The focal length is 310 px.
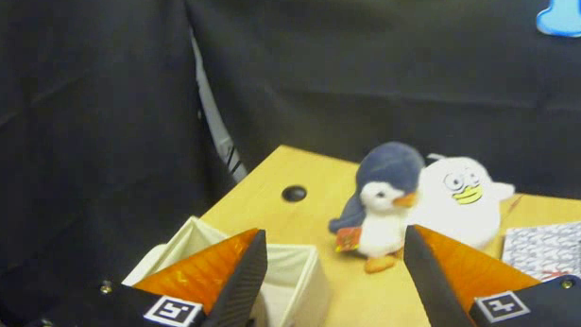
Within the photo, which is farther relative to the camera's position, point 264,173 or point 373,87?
point 264,173

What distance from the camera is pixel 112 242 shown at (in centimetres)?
82.5

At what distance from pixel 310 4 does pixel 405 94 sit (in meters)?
0.333

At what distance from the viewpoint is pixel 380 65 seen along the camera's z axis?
2.077ft

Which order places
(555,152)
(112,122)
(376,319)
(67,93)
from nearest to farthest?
1. (376,319)
2. (555,152)
3. (67,93)
4. (112,122)

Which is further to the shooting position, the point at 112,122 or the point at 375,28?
the point at 112,122

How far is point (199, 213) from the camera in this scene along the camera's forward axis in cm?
108.5

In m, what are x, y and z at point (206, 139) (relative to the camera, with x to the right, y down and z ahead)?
(-0.291, -0.087, 1.041)

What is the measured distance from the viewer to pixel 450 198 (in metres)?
0.401

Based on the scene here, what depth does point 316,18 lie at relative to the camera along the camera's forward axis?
646 millimetres

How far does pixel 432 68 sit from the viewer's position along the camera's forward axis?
1.881ft

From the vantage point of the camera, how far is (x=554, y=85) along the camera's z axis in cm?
44.0

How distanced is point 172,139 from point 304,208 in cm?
51.3

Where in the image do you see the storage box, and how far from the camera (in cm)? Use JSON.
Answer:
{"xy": [297, 318], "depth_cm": 31.5}

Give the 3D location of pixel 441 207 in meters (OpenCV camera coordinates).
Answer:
(0.211, 0.080, 0.403)

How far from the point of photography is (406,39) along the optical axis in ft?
1.861

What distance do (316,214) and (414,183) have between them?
11.17 inches

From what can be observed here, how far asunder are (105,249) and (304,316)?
75.8 centimetres
